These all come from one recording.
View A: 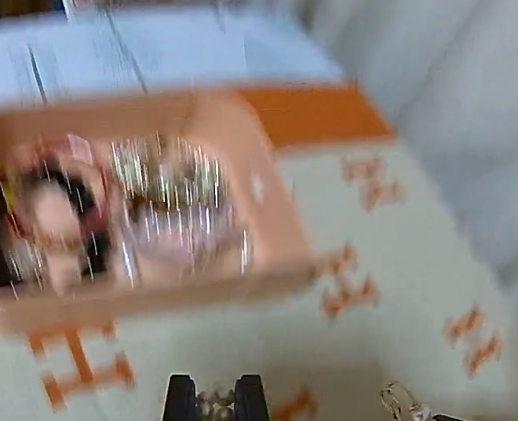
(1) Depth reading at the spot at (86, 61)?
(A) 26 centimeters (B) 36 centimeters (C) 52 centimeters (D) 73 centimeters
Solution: (B)
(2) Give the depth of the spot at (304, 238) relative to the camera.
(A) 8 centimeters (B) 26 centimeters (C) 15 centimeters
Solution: (B)
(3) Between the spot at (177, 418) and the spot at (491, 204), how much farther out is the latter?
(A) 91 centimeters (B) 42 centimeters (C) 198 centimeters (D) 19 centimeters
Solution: (B)
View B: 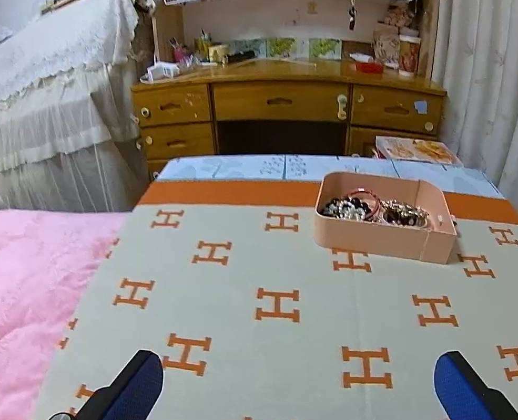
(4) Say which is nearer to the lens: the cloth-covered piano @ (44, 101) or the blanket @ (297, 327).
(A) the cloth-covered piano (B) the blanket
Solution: (B)
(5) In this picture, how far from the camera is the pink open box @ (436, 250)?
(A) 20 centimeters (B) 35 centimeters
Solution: (B)
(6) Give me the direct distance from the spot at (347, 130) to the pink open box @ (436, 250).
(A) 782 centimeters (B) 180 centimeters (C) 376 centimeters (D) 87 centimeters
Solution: (D)
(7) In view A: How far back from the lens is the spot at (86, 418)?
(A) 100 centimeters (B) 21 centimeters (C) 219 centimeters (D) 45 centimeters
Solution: (B)
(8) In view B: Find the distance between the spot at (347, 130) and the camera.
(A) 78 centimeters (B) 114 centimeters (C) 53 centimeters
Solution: (B)
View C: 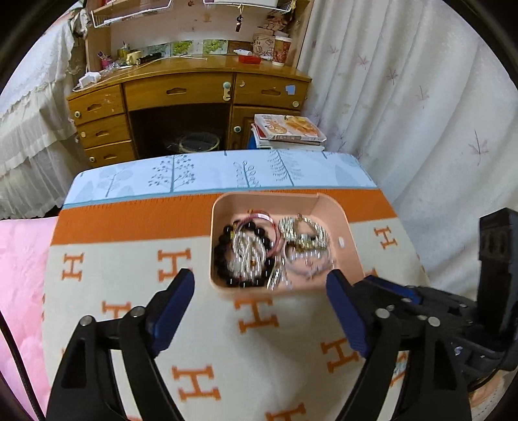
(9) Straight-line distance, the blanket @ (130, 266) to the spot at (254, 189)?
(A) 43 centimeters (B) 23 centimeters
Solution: (B)
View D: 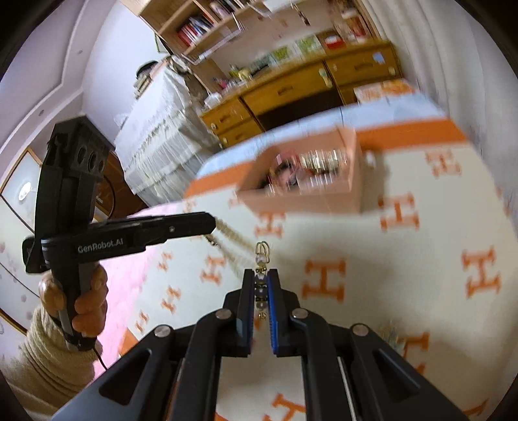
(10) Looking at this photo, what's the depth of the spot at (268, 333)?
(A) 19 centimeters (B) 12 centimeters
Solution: (A)
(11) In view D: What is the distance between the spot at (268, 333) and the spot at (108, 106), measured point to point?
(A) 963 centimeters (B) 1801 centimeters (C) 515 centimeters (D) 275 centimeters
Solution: (D)
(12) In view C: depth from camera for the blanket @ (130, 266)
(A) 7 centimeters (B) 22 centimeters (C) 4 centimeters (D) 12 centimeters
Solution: (B)
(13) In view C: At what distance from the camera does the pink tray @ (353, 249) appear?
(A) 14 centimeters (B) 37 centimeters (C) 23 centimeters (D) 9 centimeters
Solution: (C)
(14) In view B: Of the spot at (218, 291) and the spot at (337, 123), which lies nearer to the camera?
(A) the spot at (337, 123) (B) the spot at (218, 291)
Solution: (B)
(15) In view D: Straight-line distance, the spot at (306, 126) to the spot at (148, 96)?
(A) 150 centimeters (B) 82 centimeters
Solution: (A)
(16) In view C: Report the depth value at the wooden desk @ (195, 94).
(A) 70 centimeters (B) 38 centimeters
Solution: (A)
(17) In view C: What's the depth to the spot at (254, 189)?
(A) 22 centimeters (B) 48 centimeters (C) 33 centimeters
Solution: (C)
